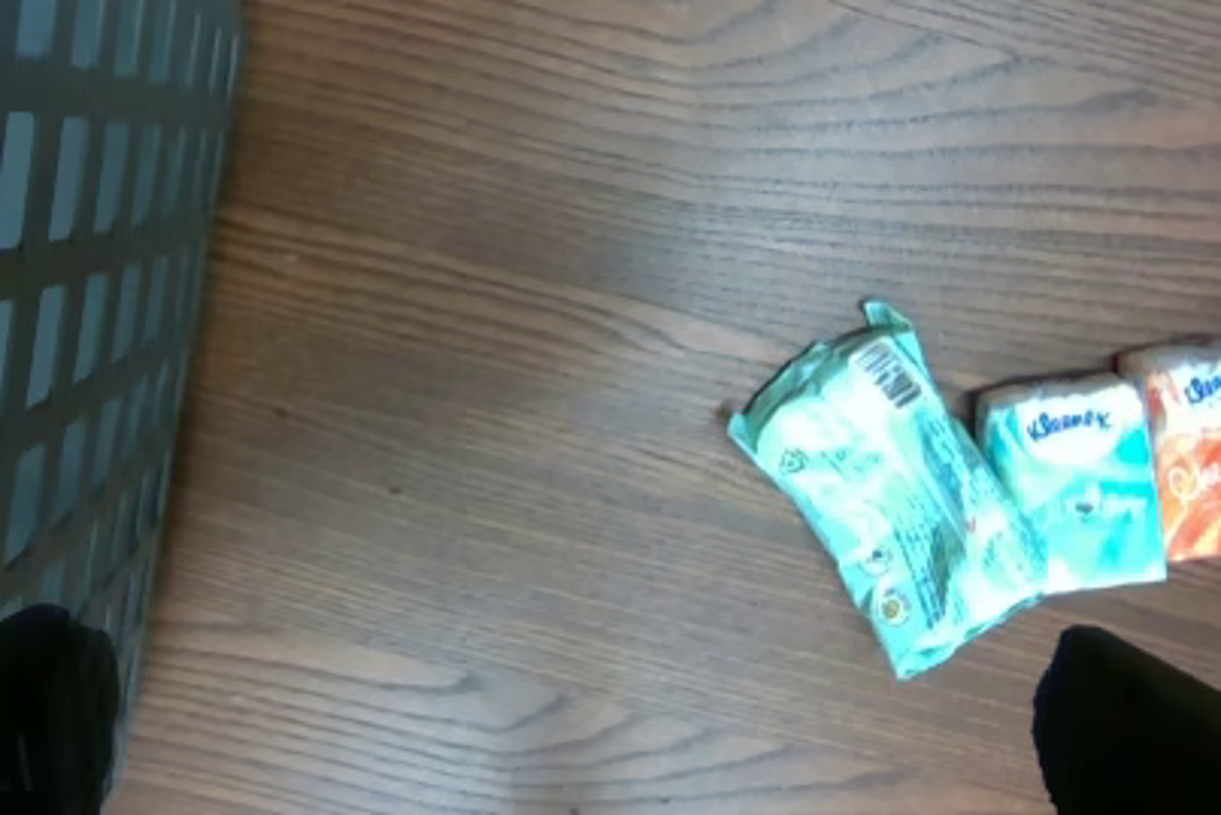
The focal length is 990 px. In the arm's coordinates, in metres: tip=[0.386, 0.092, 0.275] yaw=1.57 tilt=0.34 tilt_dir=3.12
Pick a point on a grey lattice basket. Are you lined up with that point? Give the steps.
Grey lattice basket: at (13, 43)
Where the gripper would land: (562, 322)
Error right in the picture ~ -0.097 m
Error up in the picture ~ 0.072 m
Picture right, in the arm's axes = (cos(yaw), sin(yaw)) = (cos(1.57), sin(1.57)) = (0.001, 1.000)
Picture up, in the arm's axes = (-sin(yaw), cos(yaw)) = (-1.000, 0.001)
Move = error right * picture right + error up * picture up = -0.097 * (0.001, 1.000) + 0.072 * (-1.000, 0.001) = (-0.072, -0.097) m
Target = tip + move = (0.386, 0.092) + (-0.072, -0.097) = (0.314, -0.005) m
Length of the move = sqrt((-0.072)**2 + (-0.097)**2) = 0.121 m
Lined up (within 0.02 m)? 0.121 >= 0.02, so no
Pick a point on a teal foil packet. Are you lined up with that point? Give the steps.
Teal foil packet: at (849, 434)
Where the gripper would land: (562, 322)
Error right in the picture ~ 0.104 m
Error up in the picture ~ -0.037 m
Picture right, in the arm's axes = (cos(yaw), sin(yaw)) = (cos(1.57), sin(1.57)) = (0.001, 1.000)
Picture up, in the arm's axes = (-sin(yaw), cos(yaw)) = (-1.000, 0.001)
Move = error right * picture right + error up * picture up = 0.104 * (0.001, 1.000) + (-0.037) * (-1.000, 0.001) = (0.037, 0.104) m
Target = tip + move = (0.386, 0.092) + (0.037, 0.104) = (0.423, 0.196) m
Length of the move = sqrt(0.037**2 + 0.104**2) = 0.110 m
Lined up (within 0.02 m)? 0.110 >= 0.02, so no
